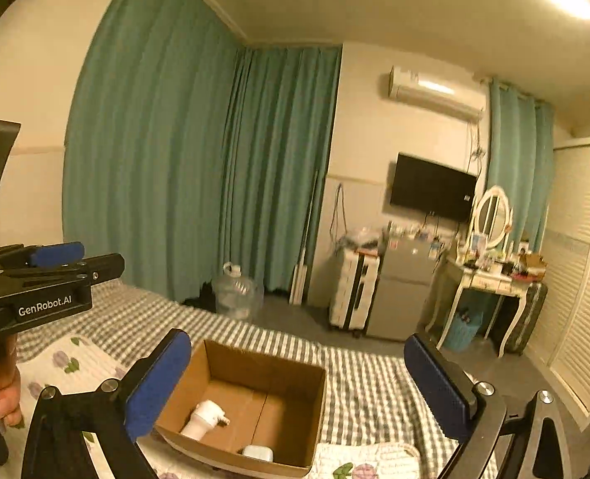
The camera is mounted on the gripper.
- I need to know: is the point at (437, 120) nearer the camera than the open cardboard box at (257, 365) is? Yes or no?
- No
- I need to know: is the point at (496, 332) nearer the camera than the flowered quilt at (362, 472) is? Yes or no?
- No
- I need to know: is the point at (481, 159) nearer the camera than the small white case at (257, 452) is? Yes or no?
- No
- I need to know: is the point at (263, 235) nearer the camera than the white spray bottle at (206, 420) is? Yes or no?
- No
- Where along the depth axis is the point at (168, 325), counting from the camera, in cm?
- Its depth is about 54.1 centimeters.
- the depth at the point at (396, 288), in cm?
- Looks like 169.3 centimeters.
